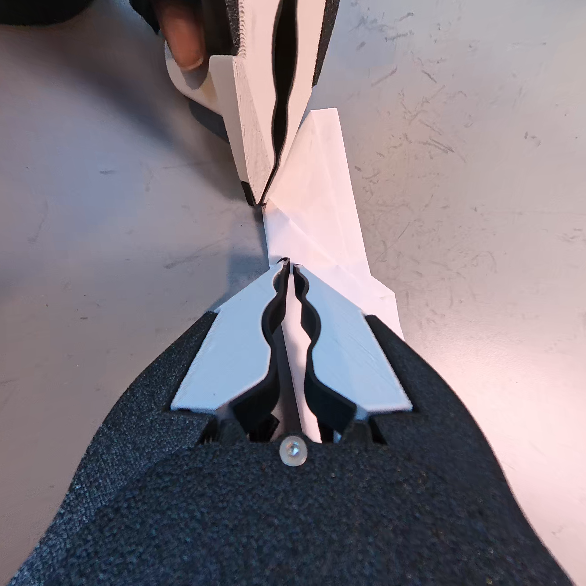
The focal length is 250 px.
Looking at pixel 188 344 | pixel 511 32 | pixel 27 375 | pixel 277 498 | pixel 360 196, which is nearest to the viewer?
pixel 277 498

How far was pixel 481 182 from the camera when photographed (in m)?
0.188

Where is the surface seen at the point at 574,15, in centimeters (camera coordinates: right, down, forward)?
(26.1, -25.7, 22.8)

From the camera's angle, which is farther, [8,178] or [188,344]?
[8,178]

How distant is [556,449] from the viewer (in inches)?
6.78

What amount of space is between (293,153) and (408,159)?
8.6 cm

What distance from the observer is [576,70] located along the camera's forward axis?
22.0cm

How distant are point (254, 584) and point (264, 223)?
0.147m

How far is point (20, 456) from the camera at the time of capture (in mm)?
120

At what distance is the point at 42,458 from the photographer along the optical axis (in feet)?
0.397

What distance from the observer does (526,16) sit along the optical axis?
216 millimetres

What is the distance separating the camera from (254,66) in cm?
9.5

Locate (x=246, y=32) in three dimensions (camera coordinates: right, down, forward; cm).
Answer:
(-1.7, -9.3, 8.7)

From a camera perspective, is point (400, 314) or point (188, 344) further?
point (400, 314)

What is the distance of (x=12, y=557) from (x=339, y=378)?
180 millimetres

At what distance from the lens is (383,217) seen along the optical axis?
170 millimetres

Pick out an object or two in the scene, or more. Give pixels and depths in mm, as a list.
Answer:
- grey table (475, 158): 190 mm

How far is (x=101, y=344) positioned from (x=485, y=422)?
24.2 centimetres
